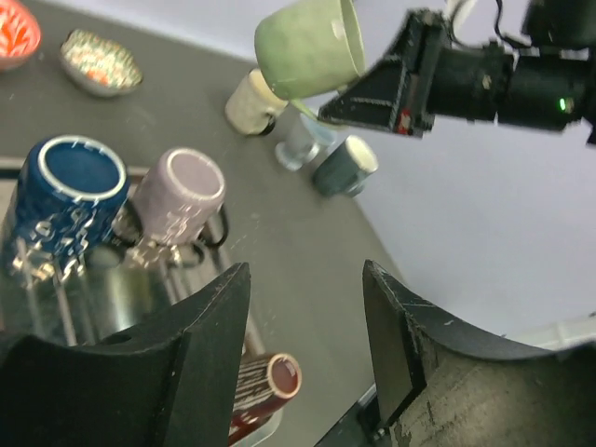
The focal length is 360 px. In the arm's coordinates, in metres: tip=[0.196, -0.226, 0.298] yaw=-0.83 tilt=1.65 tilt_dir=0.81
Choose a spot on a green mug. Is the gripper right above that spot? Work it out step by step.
Green mug: pixel (309, 48)
Where the gripper would land: (92, 431)
Offset right in the picture ~ -0.004 m
Offset up in the picture ~ 0.237 m
Picture right, in the arm's axes = (cos(yaw), sin(yaw)) = (cos(-0.83), sin(-0.83)) = (0.675, -0.738)
Picture up, in the arm's axes = (-sin(yaw), cos(yaw)) = (0.738, 0.675)
Move = offset right * picture right + offset up * picture up = -0.004 * (0.675, -0.738) + 0.237 * (0.738, 0.675) = (0.172, 0.163) m
New position = tip + move = (0.196, -0.226) + (0.172, 0.163) = (0.368, -0.063) m
Length of the move = sqrt(0.172**2 + 0.163**2) = 0.237 m
Lined up (within 0.02 m)? 0.237 >= 0.02, so no
